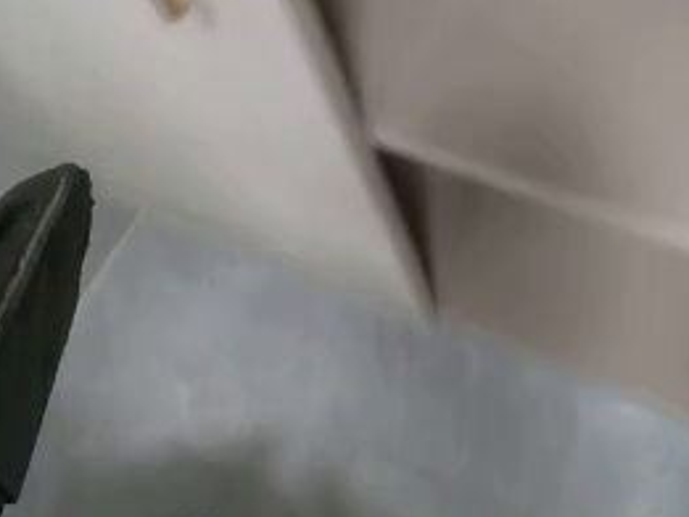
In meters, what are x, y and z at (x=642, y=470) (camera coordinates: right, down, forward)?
(0.280, 0.199, 0.810)

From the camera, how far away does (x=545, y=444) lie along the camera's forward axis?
84.5 centimetres

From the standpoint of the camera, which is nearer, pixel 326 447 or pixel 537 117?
pixel 537 117

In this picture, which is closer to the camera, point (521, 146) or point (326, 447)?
point (521, 146)

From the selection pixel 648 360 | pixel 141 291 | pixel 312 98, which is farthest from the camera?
pixel 141 291

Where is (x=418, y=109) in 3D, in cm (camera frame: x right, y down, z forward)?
(4.8, -9.6, 54.7)

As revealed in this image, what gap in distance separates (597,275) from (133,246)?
56.4 cm

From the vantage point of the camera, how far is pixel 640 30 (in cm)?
52.5

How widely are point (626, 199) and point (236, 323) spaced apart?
581 mm

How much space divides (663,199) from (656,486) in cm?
41.5

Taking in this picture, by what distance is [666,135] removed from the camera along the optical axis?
0.498 meters

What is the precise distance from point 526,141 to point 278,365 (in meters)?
0.507

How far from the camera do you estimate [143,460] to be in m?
0.964

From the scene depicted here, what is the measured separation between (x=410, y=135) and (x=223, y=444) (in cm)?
51.9

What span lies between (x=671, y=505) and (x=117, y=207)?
68.3 cm

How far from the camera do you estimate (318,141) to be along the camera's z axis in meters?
0.530

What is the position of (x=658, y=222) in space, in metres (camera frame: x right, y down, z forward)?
(0.177, -0.020, 0.480)

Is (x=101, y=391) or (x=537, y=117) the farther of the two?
(x=101, y=391)

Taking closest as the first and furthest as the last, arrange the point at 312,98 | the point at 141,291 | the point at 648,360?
the point at 312,98
the point at 648,360
the point at 141,291

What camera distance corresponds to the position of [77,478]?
97.8 centimetres

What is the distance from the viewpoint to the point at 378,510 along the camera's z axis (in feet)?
2.854

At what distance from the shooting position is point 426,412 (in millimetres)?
889

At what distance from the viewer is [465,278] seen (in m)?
0.809
